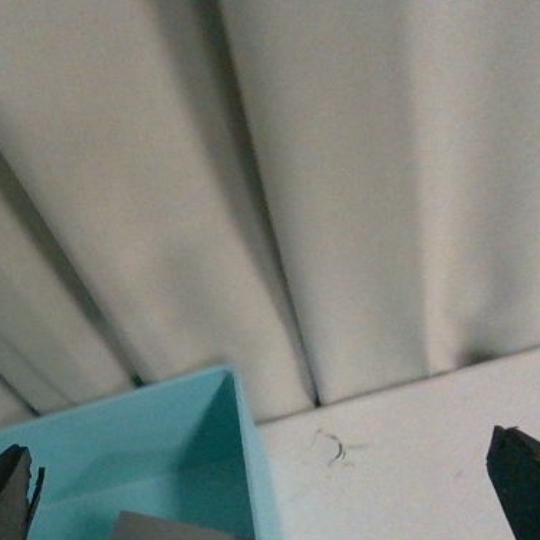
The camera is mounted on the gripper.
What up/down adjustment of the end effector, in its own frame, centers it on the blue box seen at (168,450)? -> Down: 23.2 cm
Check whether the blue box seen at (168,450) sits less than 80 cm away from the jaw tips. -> Yes
